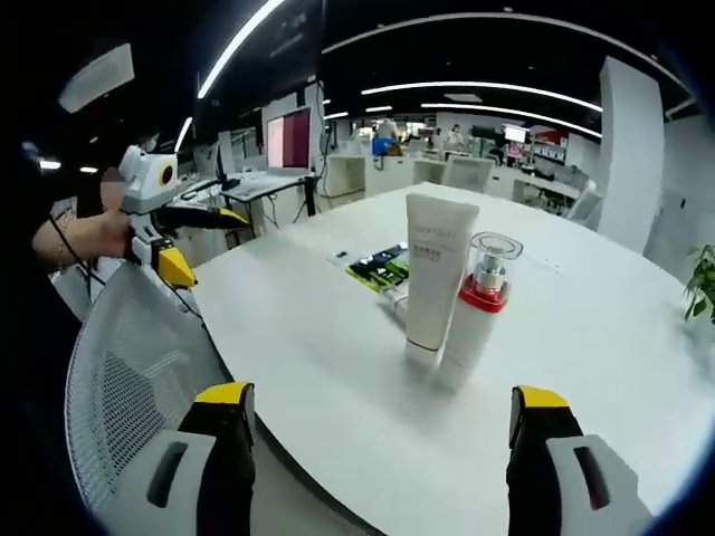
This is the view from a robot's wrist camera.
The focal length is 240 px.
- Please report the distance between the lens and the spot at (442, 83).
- 3.70m
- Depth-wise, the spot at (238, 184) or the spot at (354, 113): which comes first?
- the spot at (238, 184)
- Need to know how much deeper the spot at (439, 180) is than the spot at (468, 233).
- 2.46m
